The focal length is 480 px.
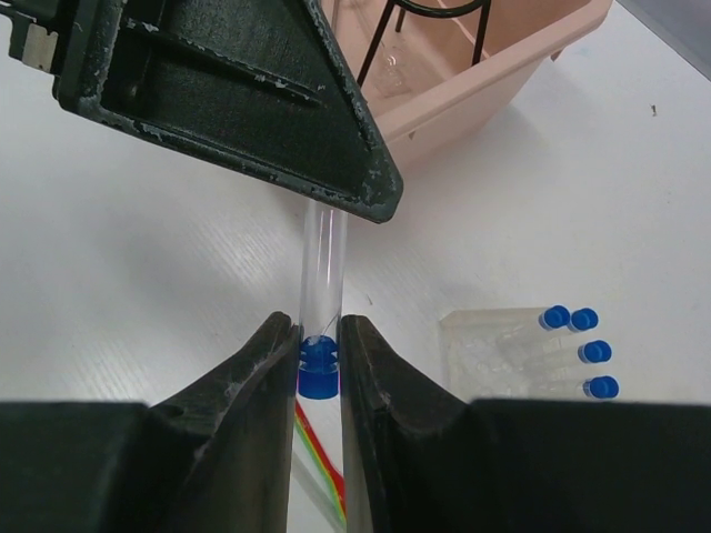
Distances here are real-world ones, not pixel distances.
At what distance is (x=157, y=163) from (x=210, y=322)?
14.2 cm

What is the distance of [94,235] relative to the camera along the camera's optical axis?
1.184 ft

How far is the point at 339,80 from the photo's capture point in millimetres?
124

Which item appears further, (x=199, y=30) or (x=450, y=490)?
(x=199, y=30)

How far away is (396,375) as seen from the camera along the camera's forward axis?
93 millimetres

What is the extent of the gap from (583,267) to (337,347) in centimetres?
31.8

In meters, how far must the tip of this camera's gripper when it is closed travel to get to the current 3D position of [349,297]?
0.22

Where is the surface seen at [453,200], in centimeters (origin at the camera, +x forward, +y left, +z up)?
(40.4, -8.1, 5.5)

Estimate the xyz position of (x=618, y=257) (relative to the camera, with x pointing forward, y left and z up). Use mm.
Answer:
(405, -215, 8)

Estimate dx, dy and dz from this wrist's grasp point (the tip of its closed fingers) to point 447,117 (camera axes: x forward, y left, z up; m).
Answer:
(0.160, -0.070, 0.113)

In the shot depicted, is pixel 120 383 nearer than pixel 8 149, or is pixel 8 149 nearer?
pixel 120 383

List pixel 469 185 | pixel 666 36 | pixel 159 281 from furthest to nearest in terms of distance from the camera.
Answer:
pixel 666 36 → pixel 469 185 → pixel 159 281

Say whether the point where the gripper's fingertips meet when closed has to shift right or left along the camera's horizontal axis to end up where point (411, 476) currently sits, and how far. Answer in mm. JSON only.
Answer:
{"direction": "right", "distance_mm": 17}

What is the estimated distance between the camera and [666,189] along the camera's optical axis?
429mm

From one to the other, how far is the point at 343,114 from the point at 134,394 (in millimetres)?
286

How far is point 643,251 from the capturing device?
409mm

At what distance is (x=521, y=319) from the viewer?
14.85 inches

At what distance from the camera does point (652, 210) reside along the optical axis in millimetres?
421

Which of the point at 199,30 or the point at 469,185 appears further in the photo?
the point at 469,185

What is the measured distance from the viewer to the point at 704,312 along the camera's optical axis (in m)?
0.40

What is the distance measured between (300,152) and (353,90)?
2.1 cm

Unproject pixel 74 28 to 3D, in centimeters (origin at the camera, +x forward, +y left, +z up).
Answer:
(10.2, 6.3, 5.3)

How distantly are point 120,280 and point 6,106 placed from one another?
192 millimetres

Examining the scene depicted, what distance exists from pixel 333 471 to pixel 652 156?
383 millimetres

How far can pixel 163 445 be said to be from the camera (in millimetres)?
37

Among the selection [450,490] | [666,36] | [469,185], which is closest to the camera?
[450,490]

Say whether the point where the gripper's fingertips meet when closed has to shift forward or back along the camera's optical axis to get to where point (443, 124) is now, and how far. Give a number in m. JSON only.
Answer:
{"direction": "forward", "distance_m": 0.176}
